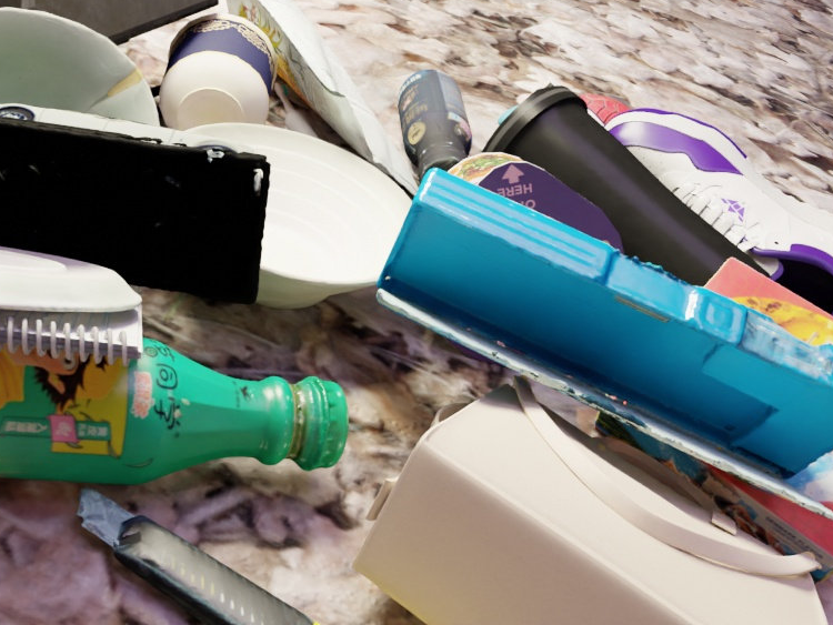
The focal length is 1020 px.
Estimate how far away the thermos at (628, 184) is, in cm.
75.6
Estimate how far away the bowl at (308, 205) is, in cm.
64.5
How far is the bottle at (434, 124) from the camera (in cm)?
83.7
